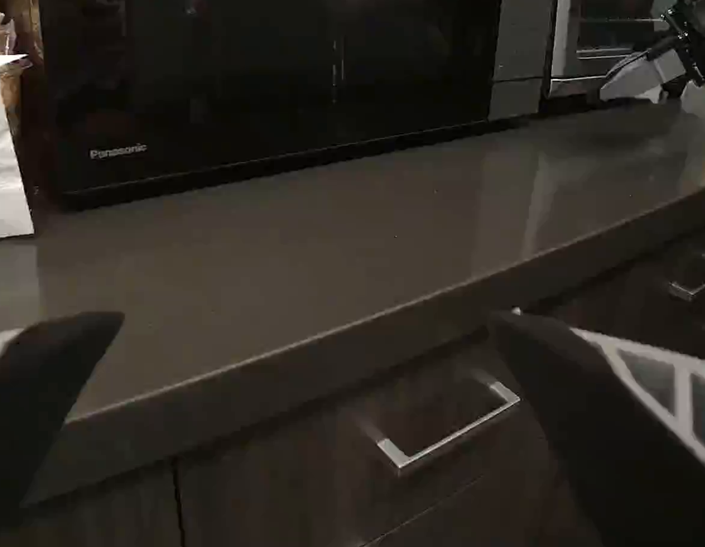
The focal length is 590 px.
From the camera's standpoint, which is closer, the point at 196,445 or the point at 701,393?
the point at 701,393

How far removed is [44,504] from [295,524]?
0.521 ft

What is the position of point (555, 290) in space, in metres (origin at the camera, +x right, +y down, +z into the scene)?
(0.138, 0.013, 0.407)

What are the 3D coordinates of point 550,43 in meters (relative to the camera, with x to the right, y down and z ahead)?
(0.228, -0.251, 0.630)

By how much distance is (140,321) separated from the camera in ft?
0.947

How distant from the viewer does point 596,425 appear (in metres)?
0.086

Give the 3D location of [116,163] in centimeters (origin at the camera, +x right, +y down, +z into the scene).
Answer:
(-16.4, -7.2, 38.9)

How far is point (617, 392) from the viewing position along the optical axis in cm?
8.1

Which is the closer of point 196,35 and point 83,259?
point 83,259

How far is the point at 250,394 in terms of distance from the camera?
0.280 metres

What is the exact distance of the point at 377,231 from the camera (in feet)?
1.284

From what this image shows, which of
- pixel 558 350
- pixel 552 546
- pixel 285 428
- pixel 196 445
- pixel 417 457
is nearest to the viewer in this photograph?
pixel 558 350

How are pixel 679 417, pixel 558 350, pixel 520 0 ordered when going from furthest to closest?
pixel 520 0, pixel 558 350, pixel 679 417

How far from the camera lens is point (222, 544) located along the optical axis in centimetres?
32.8

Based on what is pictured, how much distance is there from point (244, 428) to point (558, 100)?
61.9 centimetres

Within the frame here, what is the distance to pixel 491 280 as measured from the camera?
357mm

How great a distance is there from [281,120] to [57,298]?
0.754 ft

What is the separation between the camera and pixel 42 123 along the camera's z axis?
0.359 metres

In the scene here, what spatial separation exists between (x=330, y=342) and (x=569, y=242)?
0.636ft

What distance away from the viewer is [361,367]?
0.319 m

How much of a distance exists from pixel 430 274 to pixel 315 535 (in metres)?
0.178

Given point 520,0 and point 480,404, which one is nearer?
point 480,404

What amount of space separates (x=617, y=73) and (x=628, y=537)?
54.3 centimetres
